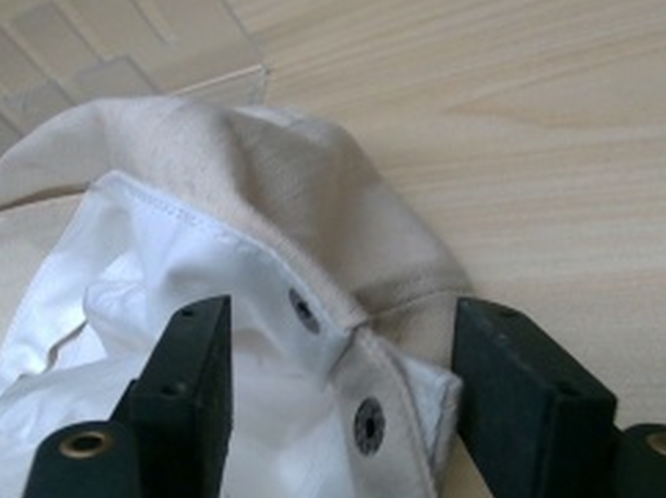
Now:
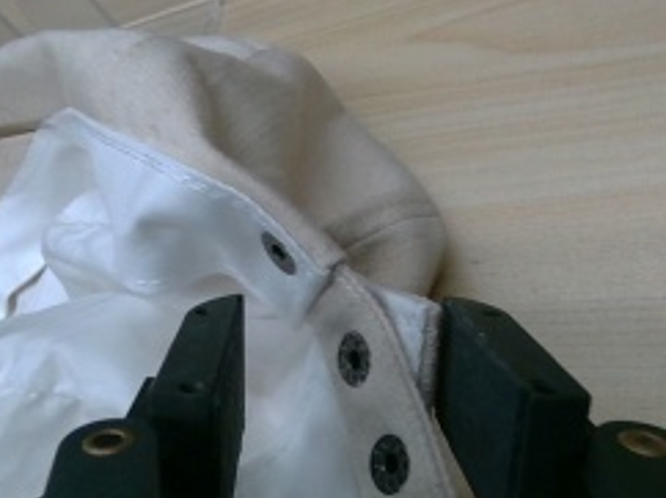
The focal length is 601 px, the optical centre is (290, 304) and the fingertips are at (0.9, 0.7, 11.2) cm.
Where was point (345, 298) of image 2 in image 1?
[364, 362]
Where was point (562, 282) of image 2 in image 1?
[598, 363]
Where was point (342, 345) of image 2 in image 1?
[360, 411]
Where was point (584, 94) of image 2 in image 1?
[623, 171]
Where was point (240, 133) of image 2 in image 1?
[274, 193]
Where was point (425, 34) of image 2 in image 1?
[463, 107]
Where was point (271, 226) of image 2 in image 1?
[296, 284]
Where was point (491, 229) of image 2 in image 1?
[525, 305]
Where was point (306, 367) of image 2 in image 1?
[324, 430]
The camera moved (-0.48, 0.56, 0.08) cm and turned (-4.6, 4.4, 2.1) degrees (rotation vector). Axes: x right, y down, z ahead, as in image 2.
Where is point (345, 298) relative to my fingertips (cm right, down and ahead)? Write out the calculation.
Match in image 1: (364, 362)
Lens distortion: small
Without the rotation = (364, 362) rotated by (4.6, -4.4, -2.1) degrees = (318, 311)
Parallax in x = 318 - 345 = -27 px
Pixels from centre = 318 - 290 = 28 px
Depth = (focal length * move right - pixels from centre * move ahead) / parallax = (601 * (-0.48) - 28 * 0.08) / (-27) = (-288.48 - 2.24) / (-27) = -290.72 / (-27) = 10.8 cm
Right of the camera = (x - centre x) * depth / focal length = (345 - 290) * 10.8 / 601 = 1.0 cm
Down from the camera = (y - centre y) * depth / focal length = (298 - 304) * 10.8 / 601 = -0.1 cm
Offset = (right, down, depth) - fingertips = (1.0, -0.1, 10.8) - (0.9, 0.7, 11.2) = (0.1, -0.8, -0.4) cm
Would closing now pinch that exact spot? yes
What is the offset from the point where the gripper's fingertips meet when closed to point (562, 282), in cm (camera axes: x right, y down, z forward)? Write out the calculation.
Match in image 1: (598, 363)
Lens distortion: small
Without the rotation = (598, 363) rotated by (4.6, -4.4, -2.1) degrees = (542, 303)
Parallax in y = 303 - 282 = 21 px
Pixels from centre = 303 - 304 = -1 px
Depth = (focal length * move down - pixels from centre * move ahead) / parallax = (601 * 0.56 - (-1) * 0.08) / 21 = (336.56 - (-0.08)) / 21 = 336.64 / 21 = 16.0 cm
Right of the camera = (x - centre x) * depth / focal length = (562 - 290) * 16.0 / 601 = 7.2 cm
Down from the camera = (y - centre y) * depth / focal length = (282 - 304) * 16.0 / 601 = -0.6 cm
Offset = (right, down, depth) - fingertips = (7.2, -0.6, 16.0) - (0.9, 0.7, 11.2) = (6.3, -1.3, 4.8) cm
Would closing now pinch that exact spot? no
